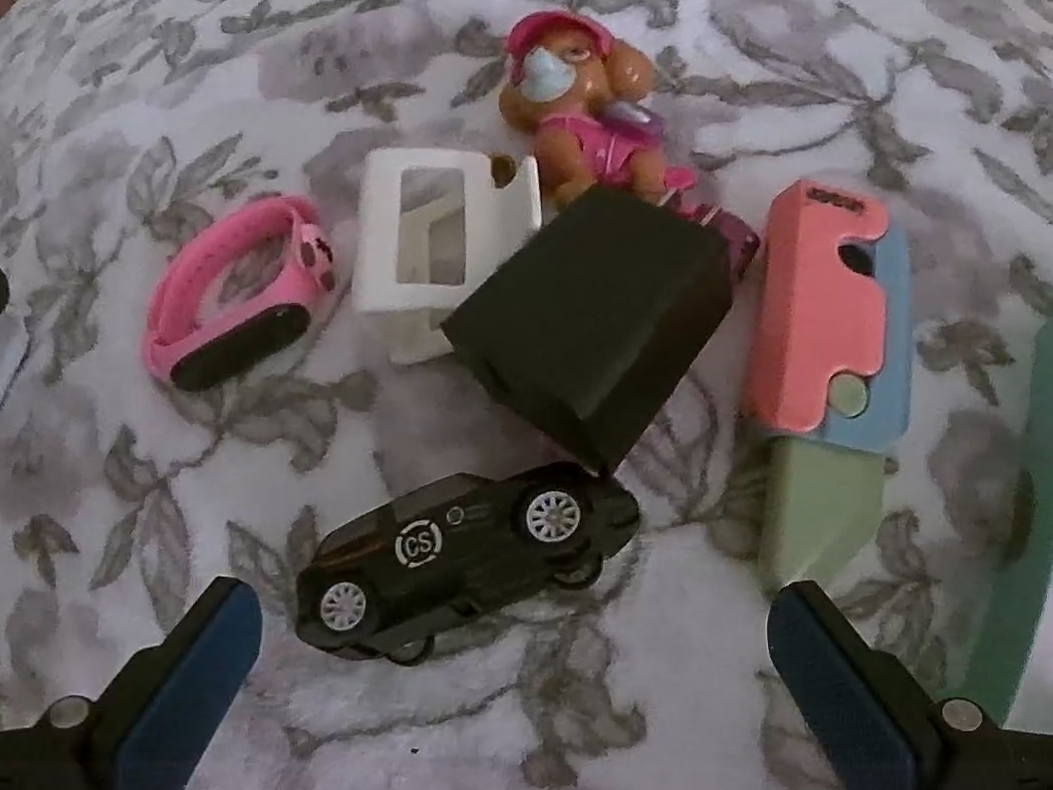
The black toy car, as compared with the pink wristband, is found further to the right in the image.
Looking at the image, the black toy car is positioned relative to the pink wristband in this vertical direction: down.
